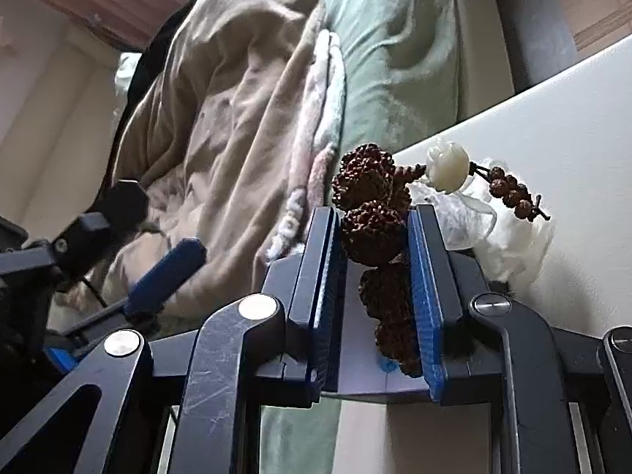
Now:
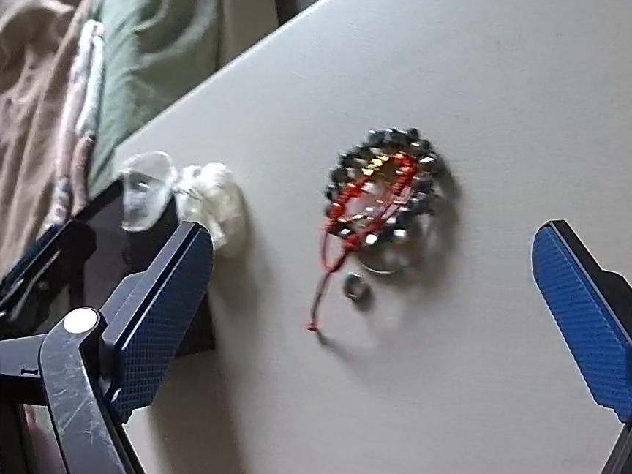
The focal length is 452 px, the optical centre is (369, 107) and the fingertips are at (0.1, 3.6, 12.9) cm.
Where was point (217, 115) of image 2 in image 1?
[531, 134]
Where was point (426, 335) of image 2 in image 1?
out of view
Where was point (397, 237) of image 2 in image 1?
out of view
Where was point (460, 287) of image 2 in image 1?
out of view
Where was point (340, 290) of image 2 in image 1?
out of view
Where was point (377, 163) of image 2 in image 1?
out of view
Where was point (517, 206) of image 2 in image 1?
out of view
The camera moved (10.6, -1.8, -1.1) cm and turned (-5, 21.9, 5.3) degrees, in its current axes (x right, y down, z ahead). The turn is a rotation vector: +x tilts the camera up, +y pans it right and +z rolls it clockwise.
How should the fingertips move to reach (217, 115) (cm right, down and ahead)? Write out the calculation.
Same point in image 1: (531, 134)
Lens distortion: too large to triangulate
Depth ≈ 31.9 cm
Right of the camera ≈ -11.2 cm
Down from the camera ≈ 0.6 cm
From the fingertips = (right, down, depth) - fingertips = (-11.2, 0.6, 31.9) - (0.1, 3.6, 12.9) = (-11.3, -3.0, 19.0) cm
Would closing now pinch that exact spot? no
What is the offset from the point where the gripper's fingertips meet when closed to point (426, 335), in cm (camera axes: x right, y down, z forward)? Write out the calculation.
Same point in image 1: out of view, so can't triangulate
Depth ≈ 17.9 cm
Right of the camera ≈ 2.5 cm
Down from the camera ≈ 10.0 cm
From the fingertips = (right, down, depth) - fingertips = (2.5, 10.0, 17.9) - (0.1, 3.6, 12.9) = (2.4, 6.4, 5.0) cm
Would closing now pinch that exact spot? no
